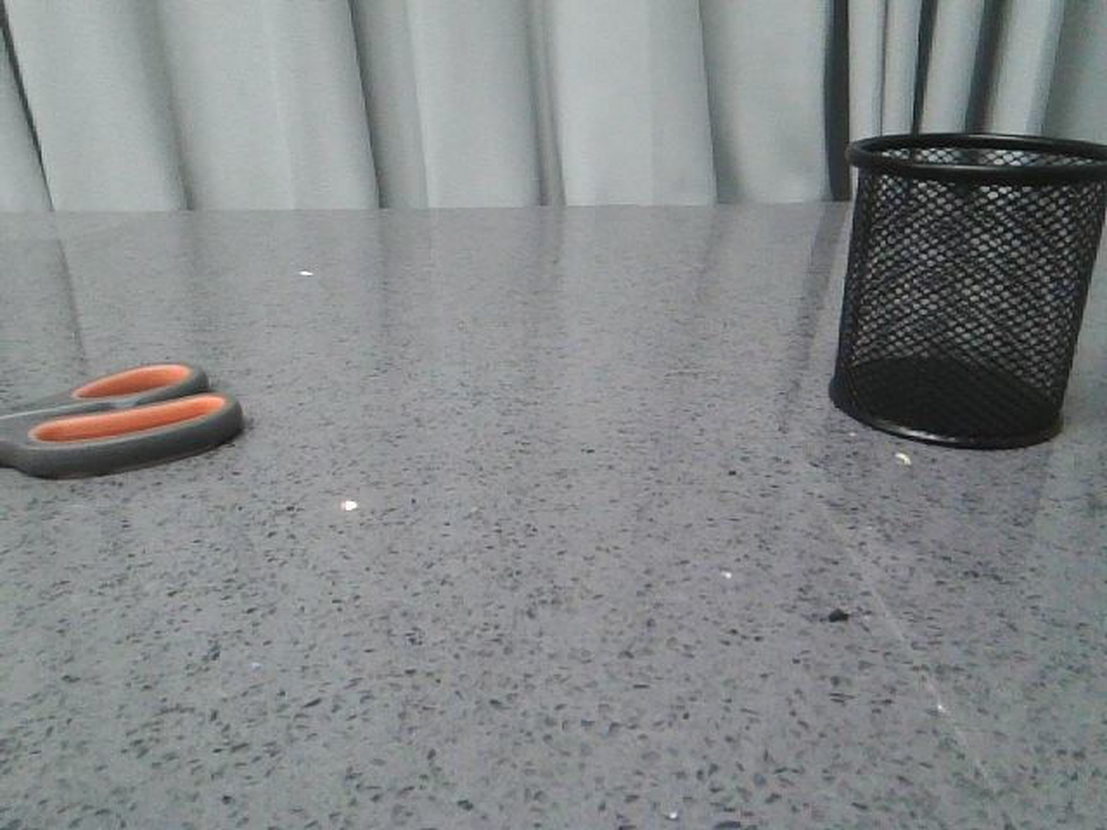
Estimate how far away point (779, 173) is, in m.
0.738
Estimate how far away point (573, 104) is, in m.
0.686
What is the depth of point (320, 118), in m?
0.675
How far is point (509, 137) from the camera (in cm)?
68.9
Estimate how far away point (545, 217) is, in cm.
76.5
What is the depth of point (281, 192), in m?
0.738
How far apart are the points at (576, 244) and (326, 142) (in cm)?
22.0
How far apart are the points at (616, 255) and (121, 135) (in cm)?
40.9
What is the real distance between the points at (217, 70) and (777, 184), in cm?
48.4
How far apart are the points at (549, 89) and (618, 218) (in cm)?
12.8
